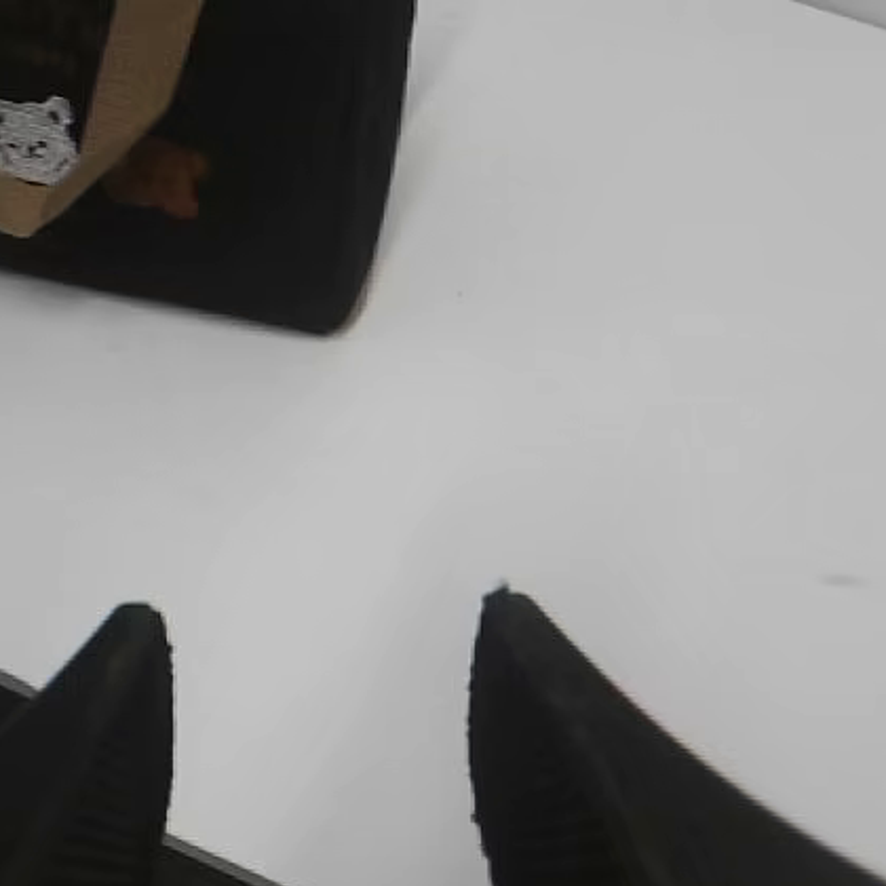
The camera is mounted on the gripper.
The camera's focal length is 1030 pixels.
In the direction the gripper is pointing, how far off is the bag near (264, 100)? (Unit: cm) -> 28.1
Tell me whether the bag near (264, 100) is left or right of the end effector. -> left
